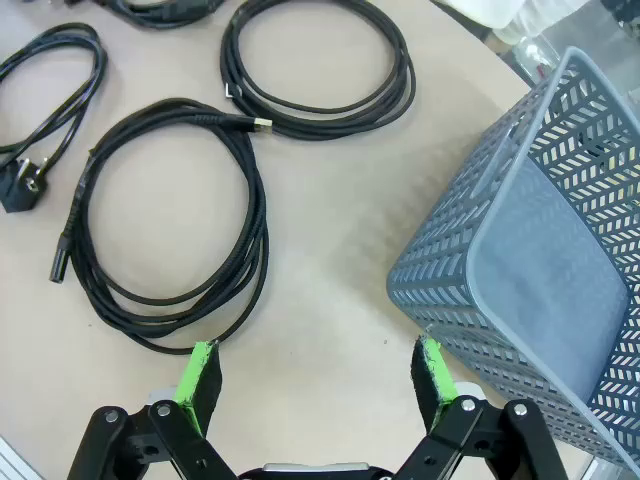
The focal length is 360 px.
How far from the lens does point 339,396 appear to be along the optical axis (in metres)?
0.25

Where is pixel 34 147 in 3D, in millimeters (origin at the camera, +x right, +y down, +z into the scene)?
(-239, -84, 227)

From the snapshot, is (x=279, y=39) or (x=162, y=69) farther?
(x=279, y=39)

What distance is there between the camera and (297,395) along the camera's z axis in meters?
0.24

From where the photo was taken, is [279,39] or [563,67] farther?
[279,39]

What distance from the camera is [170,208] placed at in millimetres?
244

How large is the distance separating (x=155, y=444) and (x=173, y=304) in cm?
14.5

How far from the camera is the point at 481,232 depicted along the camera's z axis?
0.472 feet

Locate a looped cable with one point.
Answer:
[169, 211]

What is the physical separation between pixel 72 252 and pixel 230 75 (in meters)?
0.18

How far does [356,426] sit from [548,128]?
0.30 metres

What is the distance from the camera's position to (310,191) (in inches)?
10.45

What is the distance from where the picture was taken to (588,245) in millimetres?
313

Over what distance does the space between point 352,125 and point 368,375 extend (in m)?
0.19

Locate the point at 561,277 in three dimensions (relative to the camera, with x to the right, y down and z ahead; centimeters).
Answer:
(23.9, 3.0, 29.8)

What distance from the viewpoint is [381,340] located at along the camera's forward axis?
26.0 cm

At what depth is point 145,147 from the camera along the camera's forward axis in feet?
0.81

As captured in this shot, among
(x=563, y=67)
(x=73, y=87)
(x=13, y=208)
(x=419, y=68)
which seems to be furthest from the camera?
(x=419, y=68)
